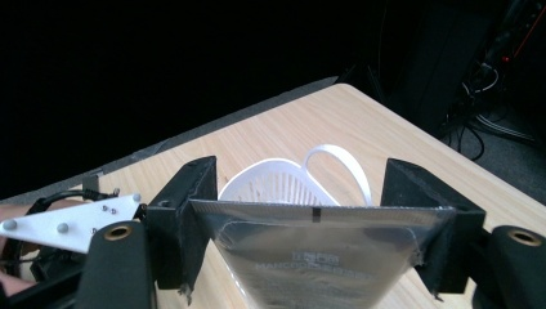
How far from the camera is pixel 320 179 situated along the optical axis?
41.8cm

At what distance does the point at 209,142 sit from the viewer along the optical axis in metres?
0.477

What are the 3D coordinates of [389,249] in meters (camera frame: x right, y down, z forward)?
(0.028, 0.022, 0.066)

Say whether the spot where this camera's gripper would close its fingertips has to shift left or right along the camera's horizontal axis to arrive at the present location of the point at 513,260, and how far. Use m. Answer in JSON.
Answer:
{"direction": "right", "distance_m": 0.037}

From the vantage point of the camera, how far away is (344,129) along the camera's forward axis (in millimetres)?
497

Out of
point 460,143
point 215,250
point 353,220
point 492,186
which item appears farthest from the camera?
point 460,143

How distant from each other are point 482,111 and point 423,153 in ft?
4.612

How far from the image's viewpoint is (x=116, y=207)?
235 mm

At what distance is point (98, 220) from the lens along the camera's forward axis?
0.723ft

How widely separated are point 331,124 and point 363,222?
46.0 centimetres

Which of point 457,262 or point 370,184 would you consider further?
point 370,184

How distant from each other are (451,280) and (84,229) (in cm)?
23.5

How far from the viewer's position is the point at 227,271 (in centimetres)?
32.3

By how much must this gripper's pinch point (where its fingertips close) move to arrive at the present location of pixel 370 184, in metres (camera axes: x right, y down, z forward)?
(0.134, 0.038, 0.296)

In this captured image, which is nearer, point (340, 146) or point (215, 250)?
point (215, 250)

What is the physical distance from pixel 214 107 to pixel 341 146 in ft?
2.304

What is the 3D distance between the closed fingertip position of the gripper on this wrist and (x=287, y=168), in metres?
0.195

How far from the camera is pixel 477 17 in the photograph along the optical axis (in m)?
1.104

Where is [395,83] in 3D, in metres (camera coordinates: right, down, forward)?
(0.668, -0.386, 1.509)

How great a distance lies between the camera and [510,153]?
1411mm

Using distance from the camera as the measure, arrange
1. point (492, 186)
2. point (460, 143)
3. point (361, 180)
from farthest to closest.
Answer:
point (460, 143)
point (492, 186)
point (361, 180)

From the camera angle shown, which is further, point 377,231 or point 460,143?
point 460,143

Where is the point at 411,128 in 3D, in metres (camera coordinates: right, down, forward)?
(0.247, -0.047, 0.496)

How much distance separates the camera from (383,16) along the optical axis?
48.73 inches

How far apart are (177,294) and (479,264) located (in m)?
0.315

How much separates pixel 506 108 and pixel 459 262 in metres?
2.040

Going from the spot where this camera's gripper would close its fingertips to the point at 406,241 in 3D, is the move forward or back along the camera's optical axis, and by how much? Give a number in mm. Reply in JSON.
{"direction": "back", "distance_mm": 48}
